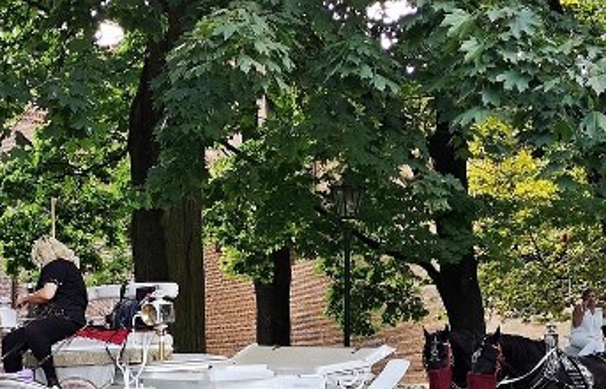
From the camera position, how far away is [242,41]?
10.3 meters

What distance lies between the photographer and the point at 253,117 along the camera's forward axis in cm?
1308

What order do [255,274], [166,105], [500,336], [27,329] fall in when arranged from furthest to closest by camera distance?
[255,274], [500,336], [166,105], [27,329]

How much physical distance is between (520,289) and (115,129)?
6975mm

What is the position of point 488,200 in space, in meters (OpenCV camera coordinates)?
(2.38, 0.09, 17.09)

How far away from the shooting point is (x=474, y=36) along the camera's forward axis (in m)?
10.3

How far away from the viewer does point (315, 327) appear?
34.5 m

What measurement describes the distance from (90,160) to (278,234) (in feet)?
13.9

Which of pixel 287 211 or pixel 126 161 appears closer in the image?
pixel 287 211

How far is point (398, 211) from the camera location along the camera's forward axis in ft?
55.2

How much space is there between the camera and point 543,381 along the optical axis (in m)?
14.3

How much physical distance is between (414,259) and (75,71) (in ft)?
21.3

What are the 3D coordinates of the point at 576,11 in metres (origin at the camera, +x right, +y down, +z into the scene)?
(3.93, -2.64, 19.35)

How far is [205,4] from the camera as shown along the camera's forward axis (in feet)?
40.6

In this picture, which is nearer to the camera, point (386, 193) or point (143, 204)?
point (143, 204)

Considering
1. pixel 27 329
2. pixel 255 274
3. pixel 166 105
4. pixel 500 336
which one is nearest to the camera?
pixel 27 329

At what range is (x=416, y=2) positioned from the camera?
431 inches

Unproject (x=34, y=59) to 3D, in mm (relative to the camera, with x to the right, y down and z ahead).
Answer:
(-2862, -1449, 13551)

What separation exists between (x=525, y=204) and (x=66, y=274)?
9458 millimetres

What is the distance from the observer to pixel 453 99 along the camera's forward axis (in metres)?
11.3

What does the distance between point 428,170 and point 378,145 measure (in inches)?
142

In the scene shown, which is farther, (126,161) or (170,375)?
(126,161)

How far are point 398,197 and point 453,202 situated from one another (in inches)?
27.1
